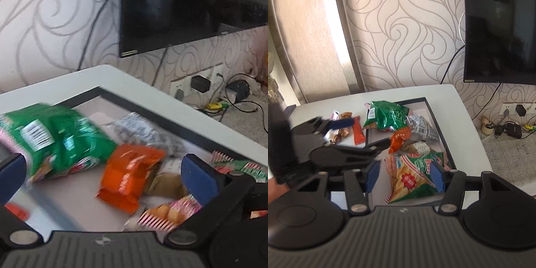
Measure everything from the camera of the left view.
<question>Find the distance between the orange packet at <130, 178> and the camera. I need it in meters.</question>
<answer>Its depth is about 0.227 m.</answer>
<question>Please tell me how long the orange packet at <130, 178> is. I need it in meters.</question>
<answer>close to 0.066 m</answer>
